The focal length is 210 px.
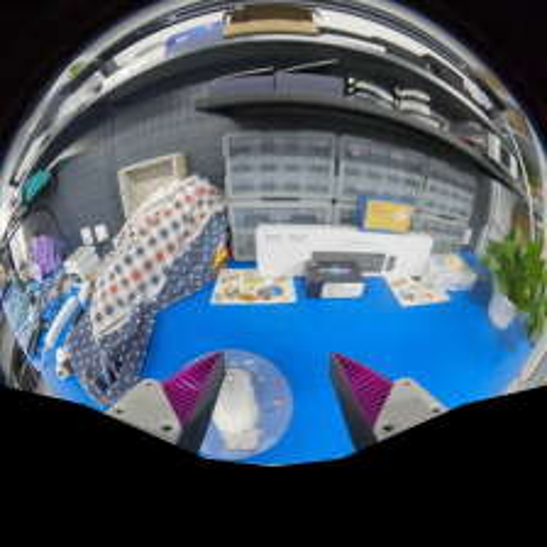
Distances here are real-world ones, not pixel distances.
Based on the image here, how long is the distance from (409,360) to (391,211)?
1.182ft

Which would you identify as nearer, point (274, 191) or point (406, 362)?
point (406, 362)

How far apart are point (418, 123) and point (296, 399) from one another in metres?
0.58

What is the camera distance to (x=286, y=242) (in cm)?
53.9

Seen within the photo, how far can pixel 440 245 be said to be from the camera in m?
0.59

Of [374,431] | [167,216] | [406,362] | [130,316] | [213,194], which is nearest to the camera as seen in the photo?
[374,431]

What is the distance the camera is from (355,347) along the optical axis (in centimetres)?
39.0

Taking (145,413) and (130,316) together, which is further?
(130,316)

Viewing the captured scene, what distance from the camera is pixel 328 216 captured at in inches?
21.84

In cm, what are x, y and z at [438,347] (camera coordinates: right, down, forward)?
(37.8, 17.3, 35.5)

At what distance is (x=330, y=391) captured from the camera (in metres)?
0.32

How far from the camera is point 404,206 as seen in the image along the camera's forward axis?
0.46m

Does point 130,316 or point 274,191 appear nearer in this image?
point 130,316

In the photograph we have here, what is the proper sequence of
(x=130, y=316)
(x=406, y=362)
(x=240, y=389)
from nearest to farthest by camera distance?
(x=240, y=389), (x=406, y=362), (x=130, y=316)

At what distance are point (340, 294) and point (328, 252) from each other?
115 millimetres

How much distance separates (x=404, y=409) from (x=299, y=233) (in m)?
0.48

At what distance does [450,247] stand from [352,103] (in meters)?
0.65

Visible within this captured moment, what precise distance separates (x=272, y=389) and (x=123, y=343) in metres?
0.32

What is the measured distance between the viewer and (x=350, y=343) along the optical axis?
0.40 metres

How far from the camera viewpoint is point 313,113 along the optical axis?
1.667 ft

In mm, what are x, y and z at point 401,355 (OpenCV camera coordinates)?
(265, 171, 360)

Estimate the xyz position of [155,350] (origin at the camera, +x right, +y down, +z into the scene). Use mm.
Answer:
(-253, 165, 381)

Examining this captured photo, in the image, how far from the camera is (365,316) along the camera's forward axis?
46.2 cm
